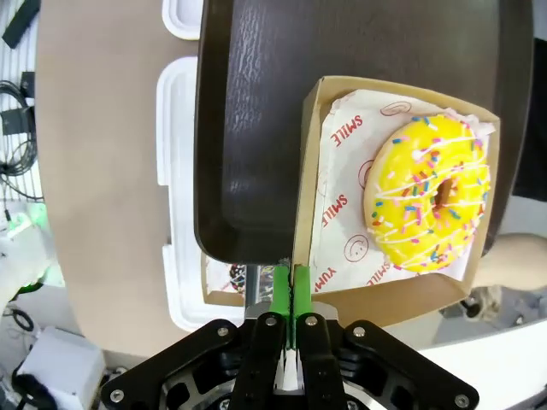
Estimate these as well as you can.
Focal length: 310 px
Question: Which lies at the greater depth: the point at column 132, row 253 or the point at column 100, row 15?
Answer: The point at column 132, row 253

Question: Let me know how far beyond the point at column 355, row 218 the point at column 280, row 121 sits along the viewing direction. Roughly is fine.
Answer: 5 cm

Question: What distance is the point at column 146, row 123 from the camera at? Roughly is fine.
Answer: 42 cm

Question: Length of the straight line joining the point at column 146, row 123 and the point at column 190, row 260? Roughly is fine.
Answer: 23 cm

